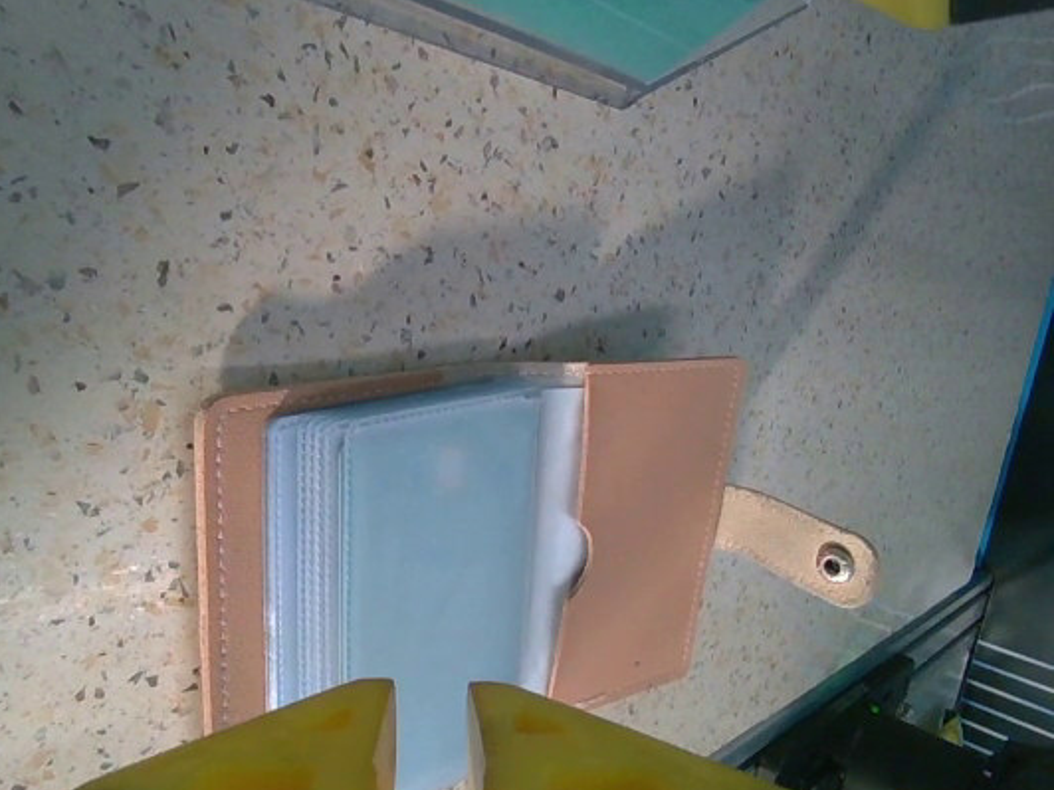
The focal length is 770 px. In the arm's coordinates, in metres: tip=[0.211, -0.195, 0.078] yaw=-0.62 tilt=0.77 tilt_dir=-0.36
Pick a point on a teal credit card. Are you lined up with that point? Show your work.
Teal credit card: at (638, 22)
Going straight down, the gripper lands at: (189, 553)
Gap right in the image ≈ 0.110 m
Gap up in the image ≈ 0.099 m
Image right, in the arm's axes = (cos(yaw), sin(yaw)) = (cos(-0.62), sin(-0.62)) = (0.814, -0.581)
Image up, in the arm's axes = (-sin(yaw), cos(yaw)) = (0.581, 0.814)
Move = gap right × image right + gap up × image up = 0.110 × (0.814, -0.581) + 0.099 × (0.581, 0.814) = (0.147, 0.017) m
New position = tip + move = (0.211, -0.195) + (0.147, 0.017) = (0.358, -0.178) m
Distance to move = √(0.147² + 0.017²) = 0.148 m
Lined up (within 0.02 m)? 0.148 ≥ 0.02, so no
